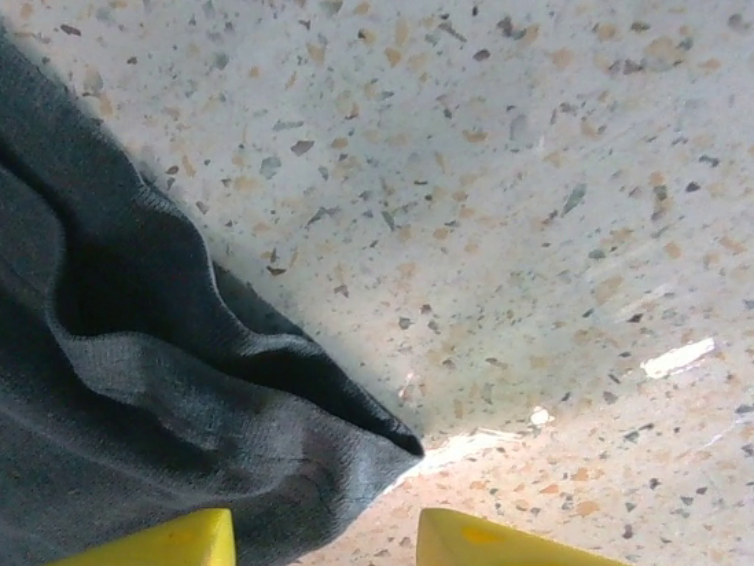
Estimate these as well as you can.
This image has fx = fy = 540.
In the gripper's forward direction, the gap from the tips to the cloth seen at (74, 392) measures 18 mm.
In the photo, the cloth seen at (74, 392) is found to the left of the gripper.
